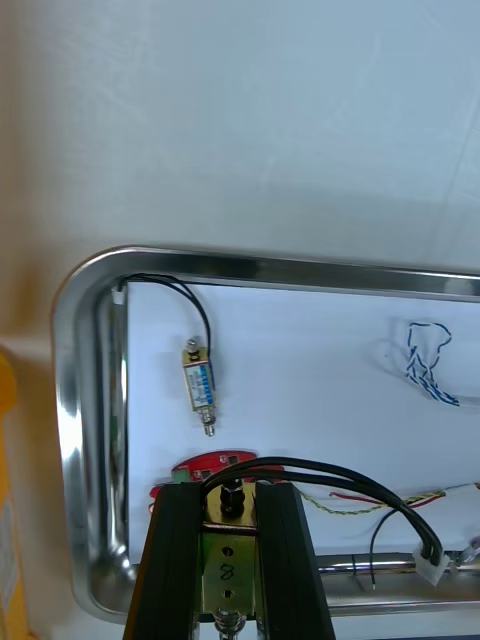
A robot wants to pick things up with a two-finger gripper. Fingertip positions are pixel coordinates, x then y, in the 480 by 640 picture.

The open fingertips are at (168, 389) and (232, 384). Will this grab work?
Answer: Yes

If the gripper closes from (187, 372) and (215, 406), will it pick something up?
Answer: No

